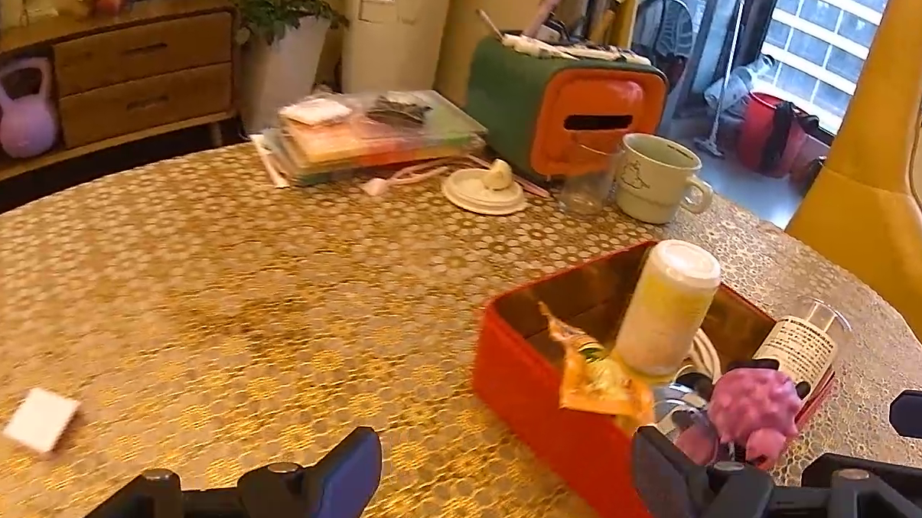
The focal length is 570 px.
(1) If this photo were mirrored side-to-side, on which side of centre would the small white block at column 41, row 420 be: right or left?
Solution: right
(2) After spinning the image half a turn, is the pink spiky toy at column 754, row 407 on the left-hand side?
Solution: yes
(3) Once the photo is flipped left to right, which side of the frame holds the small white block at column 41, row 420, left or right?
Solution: right
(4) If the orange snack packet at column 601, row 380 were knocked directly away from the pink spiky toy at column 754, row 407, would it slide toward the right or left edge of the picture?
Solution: left
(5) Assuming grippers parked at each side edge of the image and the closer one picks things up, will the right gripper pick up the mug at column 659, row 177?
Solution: yes
